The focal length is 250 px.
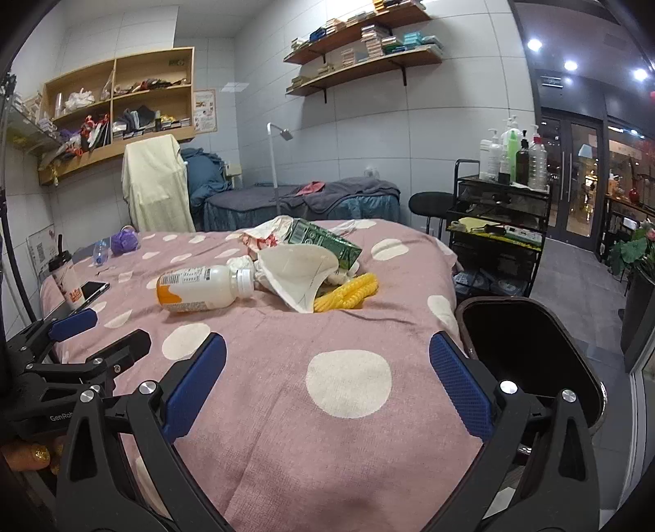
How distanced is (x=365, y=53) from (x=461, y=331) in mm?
1576

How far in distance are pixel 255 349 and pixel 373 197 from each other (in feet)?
3.51

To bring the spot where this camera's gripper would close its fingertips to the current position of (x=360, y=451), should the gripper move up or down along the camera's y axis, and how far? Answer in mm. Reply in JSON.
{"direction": "down", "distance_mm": 87}

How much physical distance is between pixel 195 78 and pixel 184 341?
3.43m

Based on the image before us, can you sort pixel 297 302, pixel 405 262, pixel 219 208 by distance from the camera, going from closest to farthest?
pixel 297 302, pixel 405 262, pixel 219 208

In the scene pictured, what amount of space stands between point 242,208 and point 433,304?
1432mm

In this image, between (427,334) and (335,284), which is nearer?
(427,334)

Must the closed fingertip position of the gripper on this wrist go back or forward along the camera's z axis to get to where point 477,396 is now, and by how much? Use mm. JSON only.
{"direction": "back", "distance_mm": 62}

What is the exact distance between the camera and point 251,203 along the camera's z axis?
1.48 metres

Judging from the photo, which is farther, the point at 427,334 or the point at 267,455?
the point at 427,334

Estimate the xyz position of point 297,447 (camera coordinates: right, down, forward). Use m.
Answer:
(-0.021, 0.122, 0.135)

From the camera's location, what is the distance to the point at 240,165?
2.92 meters

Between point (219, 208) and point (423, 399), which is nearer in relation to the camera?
point (423, 399)

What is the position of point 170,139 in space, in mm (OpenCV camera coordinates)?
(-1149, -913, 1397)

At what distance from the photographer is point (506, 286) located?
699 mm

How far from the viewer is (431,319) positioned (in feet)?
0.80

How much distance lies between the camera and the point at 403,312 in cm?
25.9

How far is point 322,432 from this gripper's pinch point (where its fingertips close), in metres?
0.08

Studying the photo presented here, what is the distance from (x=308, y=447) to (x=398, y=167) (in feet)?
4.97

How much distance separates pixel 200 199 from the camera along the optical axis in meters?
2.07

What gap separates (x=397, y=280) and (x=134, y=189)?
169.5 cm

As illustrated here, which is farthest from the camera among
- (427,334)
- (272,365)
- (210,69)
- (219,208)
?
(210,69)

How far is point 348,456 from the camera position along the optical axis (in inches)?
5.13

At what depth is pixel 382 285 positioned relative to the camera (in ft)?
1.19

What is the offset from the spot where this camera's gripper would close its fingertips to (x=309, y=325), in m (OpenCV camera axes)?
(-0.022, 0.031, 0.144)

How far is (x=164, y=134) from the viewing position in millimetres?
1477

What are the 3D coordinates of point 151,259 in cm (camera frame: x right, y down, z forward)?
(-57.6, -1.8, 67.4)
